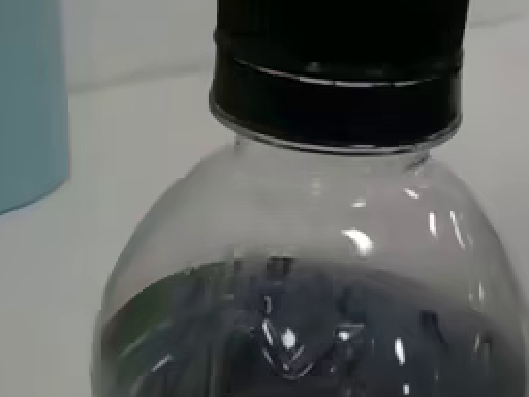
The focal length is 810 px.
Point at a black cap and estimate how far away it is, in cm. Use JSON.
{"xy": [306, 27], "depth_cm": 8.6}
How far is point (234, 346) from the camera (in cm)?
10.0
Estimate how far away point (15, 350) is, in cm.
32.0
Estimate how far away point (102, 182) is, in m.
0.457
